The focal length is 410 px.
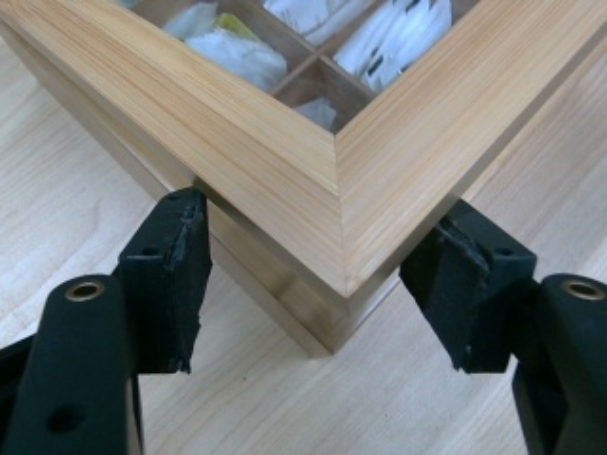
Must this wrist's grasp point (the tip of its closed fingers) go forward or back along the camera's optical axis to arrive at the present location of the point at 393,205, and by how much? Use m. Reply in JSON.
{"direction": "back", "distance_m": 0.025}

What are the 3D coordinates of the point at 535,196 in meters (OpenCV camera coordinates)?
(0.125, -0.017, 0.230)

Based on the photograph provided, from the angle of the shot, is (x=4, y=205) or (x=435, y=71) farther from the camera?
(x=4, y=205)

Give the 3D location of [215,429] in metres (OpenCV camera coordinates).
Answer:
(-0.040, 0.091, 0.181)

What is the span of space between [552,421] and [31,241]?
22.6cm

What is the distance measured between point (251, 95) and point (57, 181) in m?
0.166

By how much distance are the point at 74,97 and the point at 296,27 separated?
3.94 inches

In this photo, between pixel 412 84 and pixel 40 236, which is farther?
pixel 40 236

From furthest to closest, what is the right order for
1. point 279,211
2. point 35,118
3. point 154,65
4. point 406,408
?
point 35,118 > point 406,408 > point 154,65 > point 279,211

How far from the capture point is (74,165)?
218 mm

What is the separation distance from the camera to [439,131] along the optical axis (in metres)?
0.094

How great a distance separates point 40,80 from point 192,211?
0.201m

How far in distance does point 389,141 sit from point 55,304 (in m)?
0.074

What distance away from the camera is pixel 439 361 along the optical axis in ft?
0.650

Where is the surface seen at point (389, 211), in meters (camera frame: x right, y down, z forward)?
(0.018, -0.003, 0.087)

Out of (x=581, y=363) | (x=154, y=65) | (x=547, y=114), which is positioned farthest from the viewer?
(x=547, y=114)

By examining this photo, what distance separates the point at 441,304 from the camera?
0.303 feet

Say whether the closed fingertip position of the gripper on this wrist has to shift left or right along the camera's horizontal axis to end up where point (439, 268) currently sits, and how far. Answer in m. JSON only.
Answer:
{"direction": "right", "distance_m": 0.026}

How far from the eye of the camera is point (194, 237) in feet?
0.295

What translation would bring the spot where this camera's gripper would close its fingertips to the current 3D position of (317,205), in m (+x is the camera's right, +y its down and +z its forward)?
(0.000, -0.011, -0.024)

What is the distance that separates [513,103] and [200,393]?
16.7cm

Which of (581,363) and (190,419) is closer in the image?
(581,363)

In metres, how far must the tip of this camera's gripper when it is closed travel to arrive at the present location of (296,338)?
0.086

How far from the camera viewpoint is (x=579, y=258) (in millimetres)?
219

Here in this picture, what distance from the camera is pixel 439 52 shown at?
0.103 meters

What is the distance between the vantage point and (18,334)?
0.615ft

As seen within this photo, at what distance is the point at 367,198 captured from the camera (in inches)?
3.49
